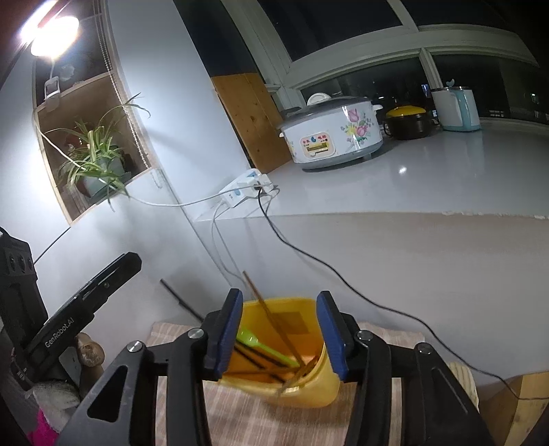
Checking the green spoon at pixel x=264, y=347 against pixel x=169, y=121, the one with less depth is the green spoon at pixel x=264, y=347.
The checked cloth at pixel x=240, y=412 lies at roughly 24.7 cm from the camera.
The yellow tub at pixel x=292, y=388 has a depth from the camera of 15.0 cm.
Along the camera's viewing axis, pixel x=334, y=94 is 81.8 cm out.
